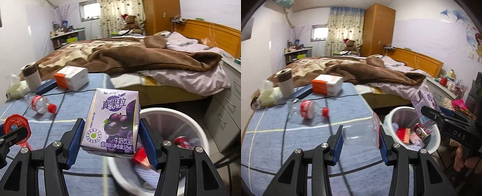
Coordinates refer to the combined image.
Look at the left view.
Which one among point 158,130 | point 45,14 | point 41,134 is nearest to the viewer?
point 41,134

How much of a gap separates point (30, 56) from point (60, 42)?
2.998 ft

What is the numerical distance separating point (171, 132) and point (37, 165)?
14.13 inches

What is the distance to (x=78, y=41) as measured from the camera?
175.5 cm

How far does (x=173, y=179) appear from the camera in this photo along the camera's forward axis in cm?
4.9

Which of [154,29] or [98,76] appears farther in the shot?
[154,29]

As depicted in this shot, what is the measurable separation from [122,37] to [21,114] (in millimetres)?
1773

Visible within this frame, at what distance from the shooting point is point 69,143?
0.08 metres

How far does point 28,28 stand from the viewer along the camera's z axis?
124.5 centimetres

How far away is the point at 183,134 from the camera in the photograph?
11.55 inches

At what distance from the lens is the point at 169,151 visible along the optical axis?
0.235ft

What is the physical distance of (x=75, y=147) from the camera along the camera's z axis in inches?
3.25

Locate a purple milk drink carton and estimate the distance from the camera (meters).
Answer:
(111, 120), 0.108 meters

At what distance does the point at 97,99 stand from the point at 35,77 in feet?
1.64

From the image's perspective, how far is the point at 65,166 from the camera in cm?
6.3

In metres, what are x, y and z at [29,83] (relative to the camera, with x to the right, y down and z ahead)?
(-0.436, -0.064, 0.430)

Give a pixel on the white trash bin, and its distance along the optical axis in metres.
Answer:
[185,118], 0.283 metres

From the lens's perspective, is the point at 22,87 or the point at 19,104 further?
the point at 22,87

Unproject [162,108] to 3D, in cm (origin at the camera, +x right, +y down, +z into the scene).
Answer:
(12.1, 3.1, 32.0)
